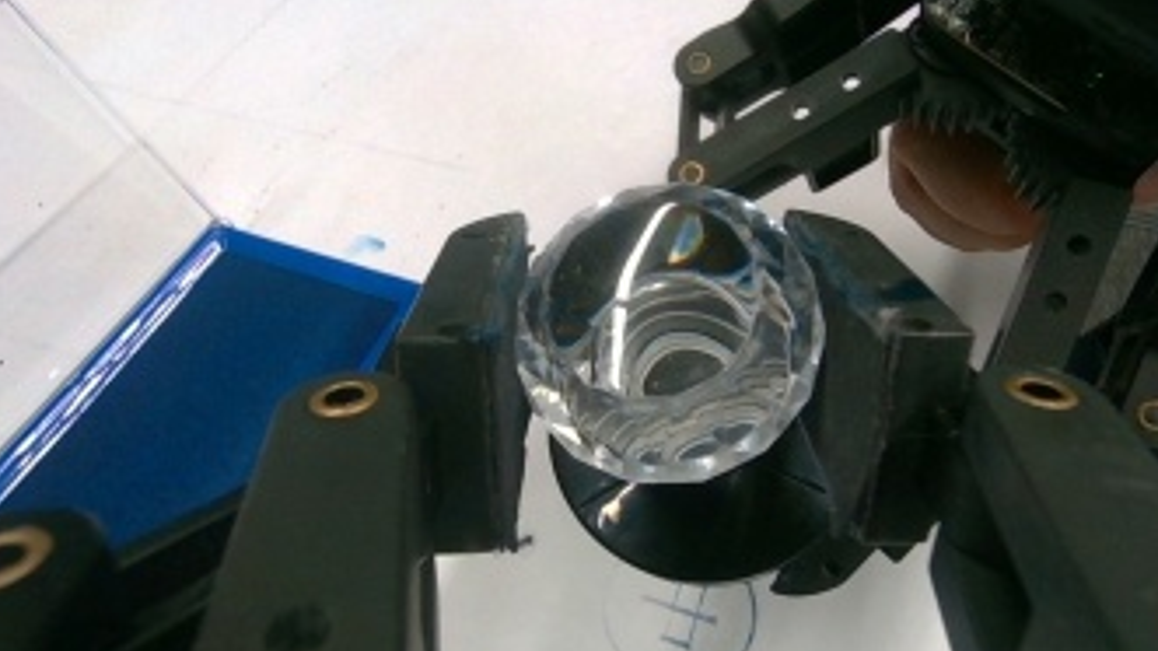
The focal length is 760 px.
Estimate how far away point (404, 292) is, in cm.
23.9
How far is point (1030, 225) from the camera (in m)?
0.164
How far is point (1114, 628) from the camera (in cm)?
5.1
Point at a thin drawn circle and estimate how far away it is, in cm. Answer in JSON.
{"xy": [680, 628], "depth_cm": 19.4}
